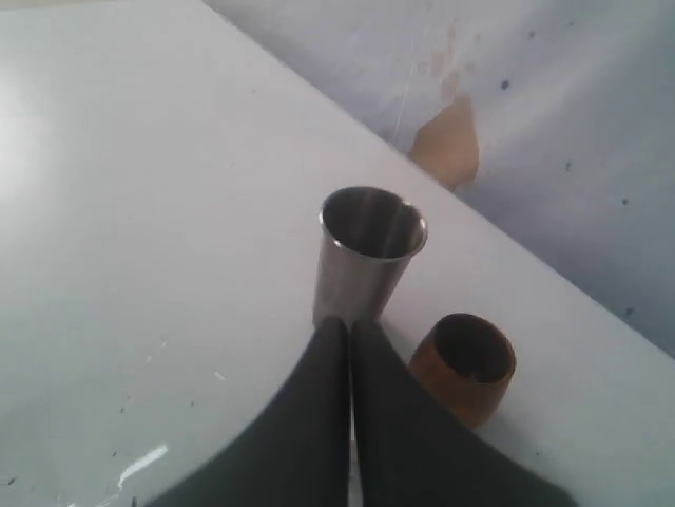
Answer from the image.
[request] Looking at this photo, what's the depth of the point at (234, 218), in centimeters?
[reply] I'd say 56.2 centimeters.
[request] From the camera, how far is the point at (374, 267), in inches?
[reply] I'd say 15.1 inches.
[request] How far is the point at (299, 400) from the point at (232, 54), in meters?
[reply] 0.849 meters
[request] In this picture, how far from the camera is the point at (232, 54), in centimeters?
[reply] It's about 85.3 centimeters away.
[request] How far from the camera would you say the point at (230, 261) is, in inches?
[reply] The point at (230, 261) sits about 20.2 inches away.
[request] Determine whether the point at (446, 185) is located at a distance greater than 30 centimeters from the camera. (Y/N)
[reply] Y.
